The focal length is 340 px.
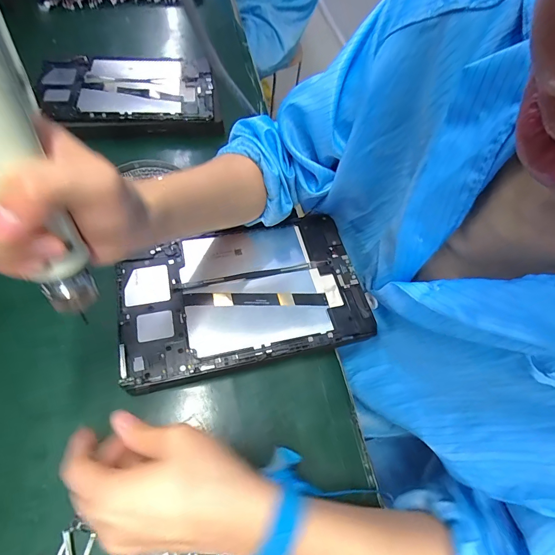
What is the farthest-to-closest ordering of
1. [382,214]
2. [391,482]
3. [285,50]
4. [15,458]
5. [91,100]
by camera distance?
[285,50] → [91,100] → [391,482] → [382,214] → [15,458]

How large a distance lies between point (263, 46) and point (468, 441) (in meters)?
1.118

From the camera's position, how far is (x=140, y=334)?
31.4cm

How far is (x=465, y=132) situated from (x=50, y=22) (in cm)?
76.1

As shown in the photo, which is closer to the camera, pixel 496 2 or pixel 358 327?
pixel 496 2

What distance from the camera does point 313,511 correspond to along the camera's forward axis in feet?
0.697

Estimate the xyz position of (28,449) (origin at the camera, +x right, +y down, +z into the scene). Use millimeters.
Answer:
(-201, 139, 276)

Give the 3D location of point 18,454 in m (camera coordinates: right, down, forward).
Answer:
(-0.207, 0.141, 0.273)

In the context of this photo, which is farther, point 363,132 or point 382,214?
point 382,214

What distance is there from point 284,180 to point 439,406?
242mm

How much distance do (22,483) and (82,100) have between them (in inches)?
17.67

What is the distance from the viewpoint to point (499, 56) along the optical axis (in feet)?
0.592

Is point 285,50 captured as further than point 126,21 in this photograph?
Yes

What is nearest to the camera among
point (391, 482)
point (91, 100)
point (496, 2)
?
point (496, 2)

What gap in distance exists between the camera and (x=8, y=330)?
0.287 metres

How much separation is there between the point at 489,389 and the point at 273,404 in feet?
0.577

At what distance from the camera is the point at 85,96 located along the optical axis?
18.28 inches

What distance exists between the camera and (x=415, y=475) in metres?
0.400

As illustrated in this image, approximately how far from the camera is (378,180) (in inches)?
12.73

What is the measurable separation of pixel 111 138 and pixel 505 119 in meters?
0.459

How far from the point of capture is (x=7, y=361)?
0.941ft

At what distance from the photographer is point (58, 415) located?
297 millimetres

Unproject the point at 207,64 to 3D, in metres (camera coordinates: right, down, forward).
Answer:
(-0.111, -0.335, 0.538)
